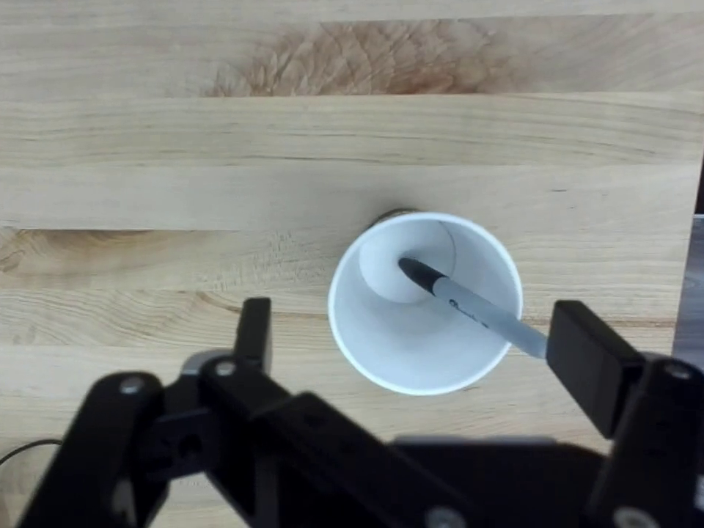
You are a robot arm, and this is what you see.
### Checking: how far is point (149, 199) from my camera right now (mm)? No need to be exact.
about 349 mm

### Checking: how far is point (111, 188) from my camera right now (mm)? No need to be exact.
about 348 mm

### Checking: how far is point (689, 478) from my camera right now (mm)? No need to be exact.
about 82 mm

### Checking: how far is point (92, 250) from my camera right now (mm)? No need to be exact.
about 358 mm

